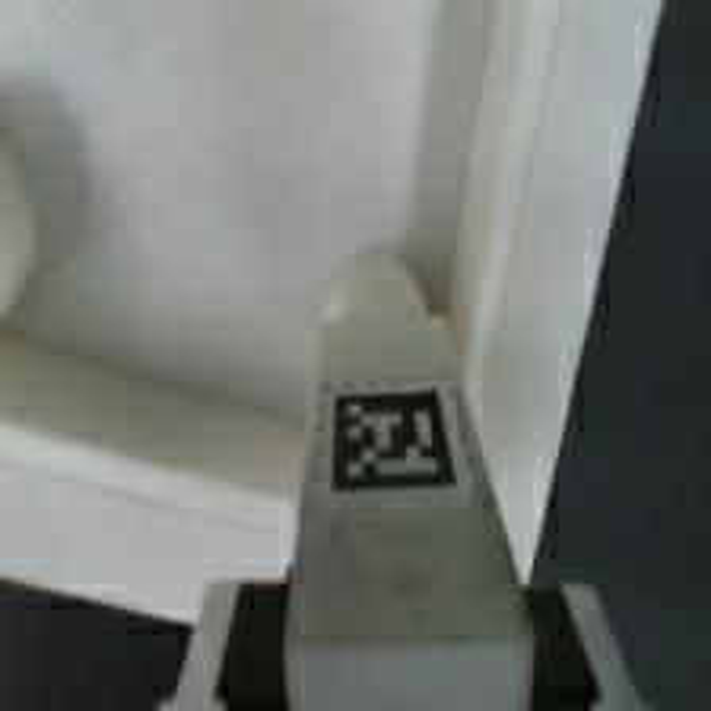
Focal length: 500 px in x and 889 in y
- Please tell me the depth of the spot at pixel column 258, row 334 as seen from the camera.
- 15.0 cm
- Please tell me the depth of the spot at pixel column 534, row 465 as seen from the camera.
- 13.3 cm
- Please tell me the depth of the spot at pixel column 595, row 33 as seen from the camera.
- 10.8 cm
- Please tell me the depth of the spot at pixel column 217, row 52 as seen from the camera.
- 13.2 cm
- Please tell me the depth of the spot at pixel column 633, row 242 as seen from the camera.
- 14.8 cm
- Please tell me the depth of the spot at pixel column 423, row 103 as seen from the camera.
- 13.6 cm
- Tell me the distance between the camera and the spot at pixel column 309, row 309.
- 14.8 cm
